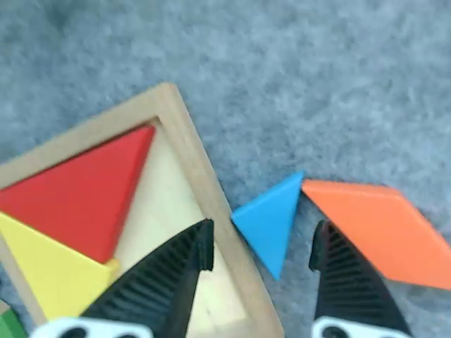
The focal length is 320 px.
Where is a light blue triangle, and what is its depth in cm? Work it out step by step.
Position in the image: (263, 221)
Edges: (233, 212), (291, 225)
Apparent span = √((291 − 233)² + (225 − 212)²) = 59 px
Physical span ≈ 2.4 cm
Distance = focal length × physical span / apparent span = 320 × 2.4 / 59 = 13.0 cm
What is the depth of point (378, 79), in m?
0.114
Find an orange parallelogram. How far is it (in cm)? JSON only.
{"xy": [375, 216], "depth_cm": 11.5}
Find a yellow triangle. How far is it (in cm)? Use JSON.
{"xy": [66, 281], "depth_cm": 15.2}
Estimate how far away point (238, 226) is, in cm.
12.9
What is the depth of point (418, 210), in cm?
12.0
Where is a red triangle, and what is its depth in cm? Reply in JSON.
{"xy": [75, 202], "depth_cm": 14.3}
